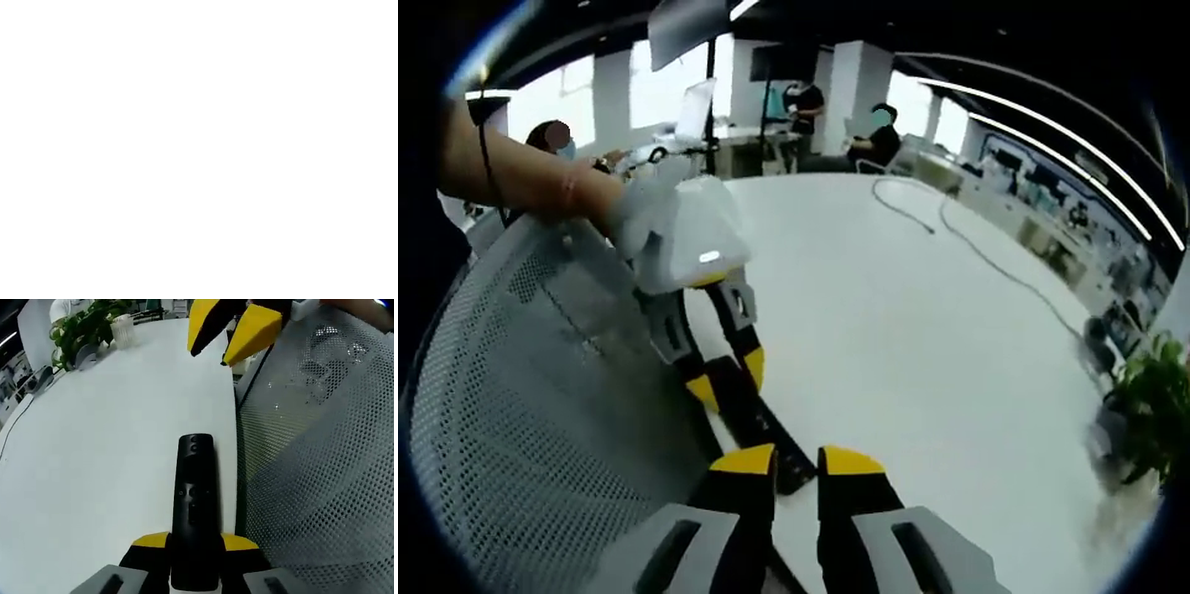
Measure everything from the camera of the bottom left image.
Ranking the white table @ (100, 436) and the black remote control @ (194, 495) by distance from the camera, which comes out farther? white table
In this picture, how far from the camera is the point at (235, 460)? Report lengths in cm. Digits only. 16.5
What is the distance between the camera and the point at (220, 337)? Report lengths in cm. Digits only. 49.4
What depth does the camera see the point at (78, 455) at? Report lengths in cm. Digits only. 17.3
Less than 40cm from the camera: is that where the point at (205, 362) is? Yes
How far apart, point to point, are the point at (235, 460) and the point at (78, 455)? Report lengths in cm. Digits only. 21.2
